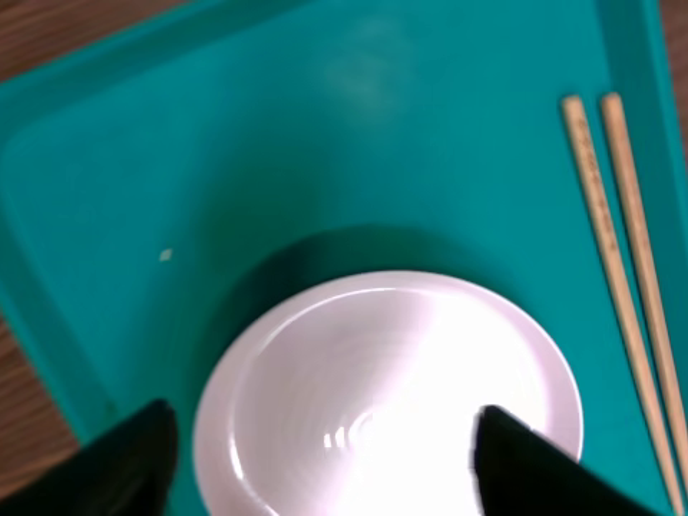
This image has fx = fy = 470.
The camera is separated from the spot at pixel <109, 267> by twenty-one centimetres.
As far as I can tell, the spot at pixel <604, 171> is twenty-two centimetres from the camera.
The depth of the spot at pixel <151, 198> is twenty-one centimetres.
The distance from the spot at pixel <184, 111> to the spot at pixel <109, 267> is eight centimetres.
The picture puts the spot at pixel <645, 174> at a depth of twenty-one centimetres.
